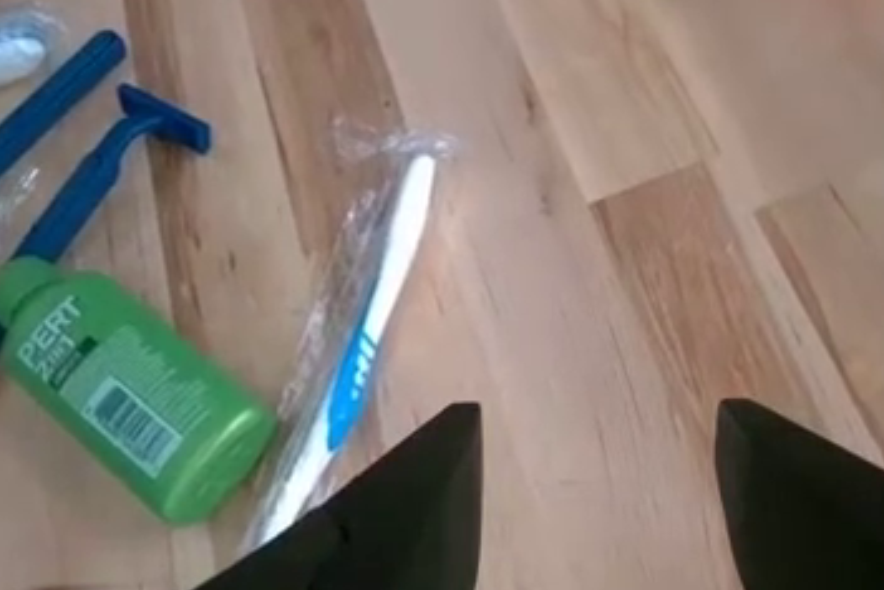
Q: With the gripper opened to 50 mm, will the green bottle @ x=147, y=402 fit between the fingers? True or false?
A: true
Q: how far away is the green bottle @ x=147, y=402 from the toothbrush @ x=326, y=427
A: approximately 47 mm
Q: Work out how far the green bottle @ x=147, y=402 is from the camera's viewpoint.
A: approximately 215 mm
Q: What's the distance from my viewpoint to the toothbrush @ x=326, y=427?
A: approximately 221 mm
